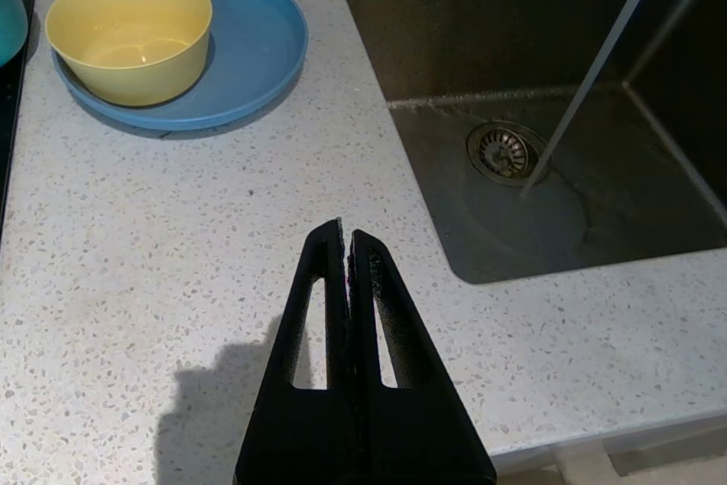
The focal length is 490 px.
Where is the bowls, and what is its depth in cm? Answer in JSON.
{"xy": [131, 40], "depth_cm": 39.5}
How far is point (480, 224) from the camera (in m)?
0.594
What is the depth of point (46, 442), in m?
0.254
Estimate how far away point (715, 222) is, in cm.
60.1
